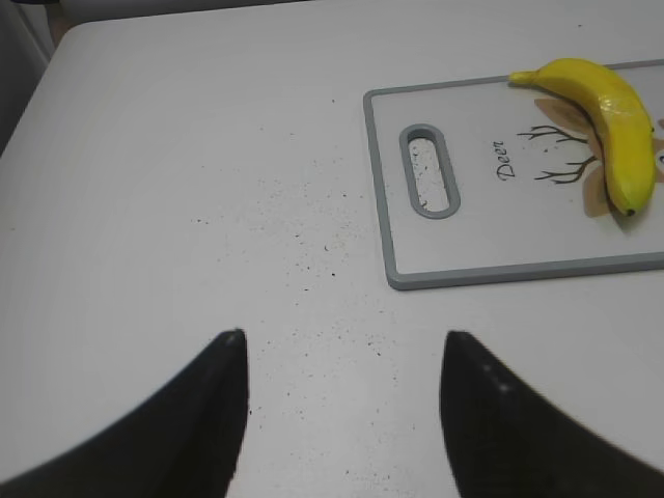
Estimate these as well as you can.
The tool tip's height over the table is 21.3 centimetres.
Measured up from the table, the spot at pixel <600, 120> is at 2.9 centimetres.
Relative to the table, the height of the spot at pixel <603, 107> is 3.6 centimetres.
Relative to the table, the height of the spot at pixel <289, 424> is 0.0 centimetres.
